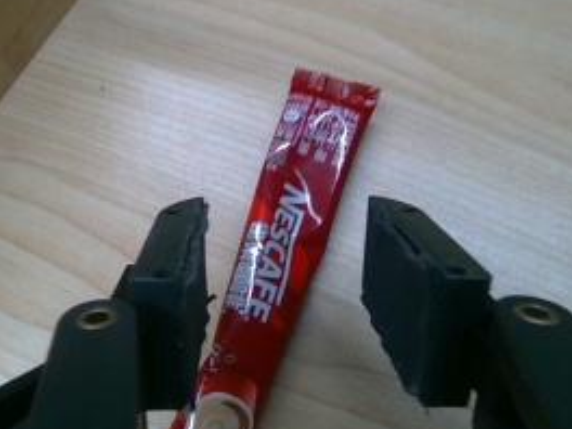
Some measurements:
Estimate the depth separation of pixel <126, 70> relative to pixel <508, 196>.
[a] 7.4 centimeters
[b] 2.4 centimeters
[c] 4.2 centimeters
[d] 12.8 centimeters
[b]
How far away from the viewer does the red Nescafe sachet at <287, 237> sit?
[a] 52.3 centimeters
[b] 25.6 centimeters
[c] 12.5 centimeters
[c]
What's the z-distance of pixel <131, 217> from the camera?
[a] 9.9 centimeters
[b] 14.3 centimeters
[b]
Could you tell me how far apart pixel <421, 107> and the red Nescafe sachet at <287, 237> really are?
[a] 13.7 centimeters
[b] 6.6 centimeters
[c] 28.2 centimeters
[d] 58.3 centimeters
[b]
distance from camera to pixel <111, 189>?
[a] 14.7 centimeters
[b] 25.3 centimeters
[a]
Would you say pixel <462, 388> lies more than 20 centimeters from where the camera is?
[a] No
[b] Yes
[a]
